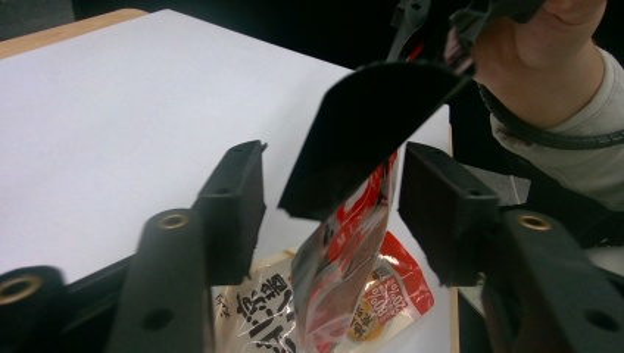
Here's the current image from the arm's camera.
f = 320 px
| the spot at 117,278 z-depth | 7 centimeters |
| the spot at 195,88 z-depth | 39 centimeters |
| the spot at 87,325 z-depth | 6 centimeters |
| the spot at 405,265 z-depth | 24 centimeters |
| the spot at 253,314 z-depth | 20 centimeters |
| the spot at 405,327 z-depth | 22 centimeters |
